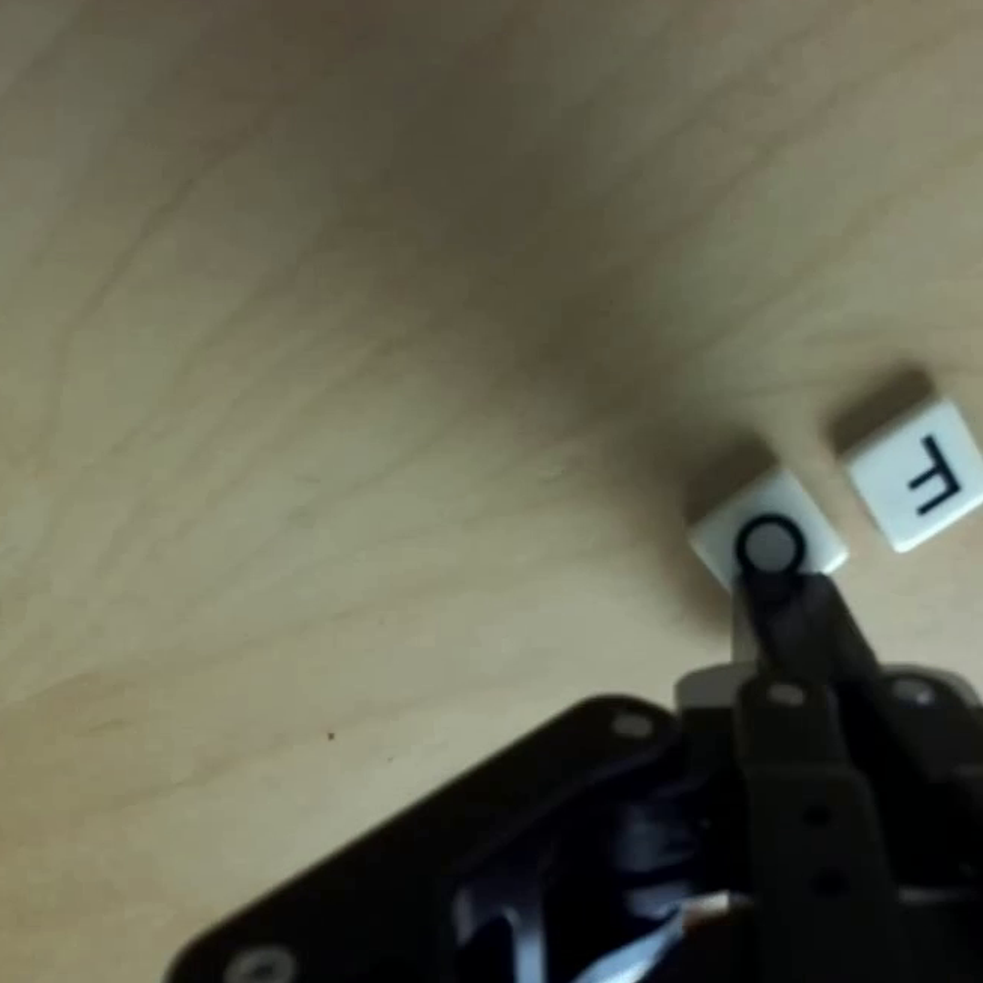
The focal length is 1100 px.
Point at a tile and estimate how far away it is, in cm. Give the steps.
Pixel: (917, 468)
Opposite edges: (867, 506), (975, 442)
Apparent size = √((975 − 867)² + (506 − 442)²) = 126 px
Real size ≈ 1.9 cm
Distance from the camera = focal length × real size ÷ apparent size = 1100 × 1.9 ÷ 126 = 16.6 cm
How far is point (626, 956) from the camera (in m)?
0.119
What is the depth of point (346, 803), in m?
0.177
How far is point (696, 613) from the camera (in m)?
0.174
